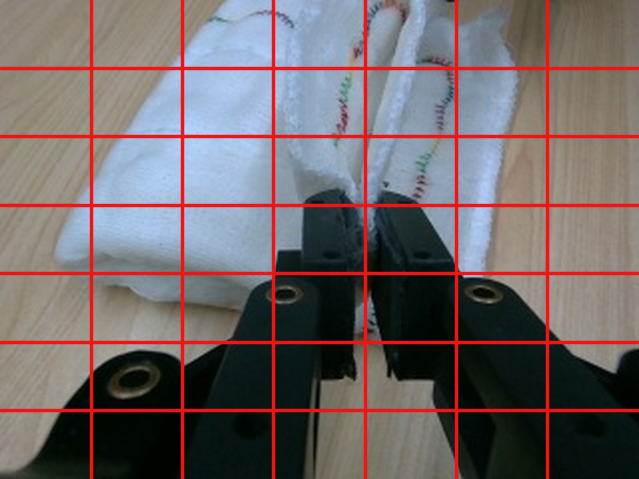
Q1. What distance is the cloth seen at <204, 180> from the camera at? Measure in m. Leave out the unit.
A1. 0.139

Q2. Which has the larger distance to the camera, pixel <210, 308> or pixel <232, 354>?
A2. pixel <210, 308>

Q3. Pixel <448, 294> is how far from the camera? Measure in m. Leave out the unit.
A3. 0.073

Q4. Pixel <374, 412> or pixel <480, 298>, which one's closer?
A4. pixel <480, 298>

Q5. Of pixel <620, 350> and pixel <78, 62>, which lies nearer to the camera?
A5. pixel <620, 350>

